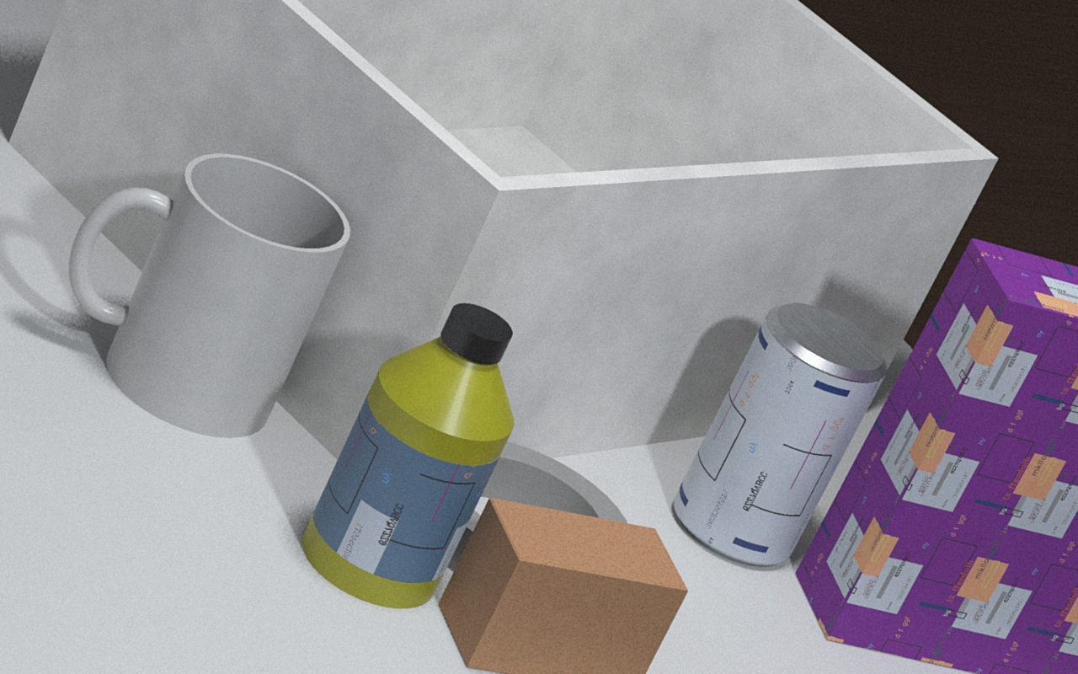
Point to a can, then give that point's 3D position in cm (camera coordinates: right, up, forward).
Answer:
[779,434], at (11.9, -4.8, 195.3)

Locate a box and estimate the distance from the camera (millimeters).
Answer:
(560, 593), 1789 millimeters

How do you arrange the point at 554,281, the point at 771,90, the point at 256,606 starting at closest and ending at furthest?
1. the point at 256,606
2. the point at 554,281
3. the point at 771,90

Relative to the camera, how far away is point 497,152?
2.29 meters

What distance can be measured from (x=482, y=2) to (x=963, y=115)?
2.45 m

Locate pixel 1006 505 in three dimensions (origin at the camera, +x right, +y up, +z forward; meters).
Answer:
(0.229, -0.083, 1.938)

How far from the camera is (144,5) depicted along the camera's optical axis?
198.1 cm

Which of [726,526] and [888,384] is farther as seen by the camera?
[888,384]

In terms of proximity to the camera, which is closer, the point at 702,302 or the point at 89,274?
the point at 89,274

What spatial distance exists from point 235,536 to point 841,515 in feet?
1.09

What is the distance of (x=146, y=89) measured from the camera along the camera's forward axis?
1985 mm

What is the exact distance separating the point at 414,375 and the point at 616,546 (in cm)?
12.7

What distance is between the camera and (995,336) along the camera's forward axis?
1.88m

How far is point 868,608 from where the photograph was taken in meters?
1.95

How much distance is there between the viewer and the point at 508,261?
1871mm

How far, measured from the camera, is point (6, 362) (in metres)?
1.86

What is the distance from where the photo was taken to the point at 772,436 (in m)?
1.95

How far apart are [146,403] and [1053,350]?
434 millimetres

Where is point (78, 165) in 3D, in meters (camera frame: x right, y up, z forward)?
(-0.235, 0.088, 2.022)
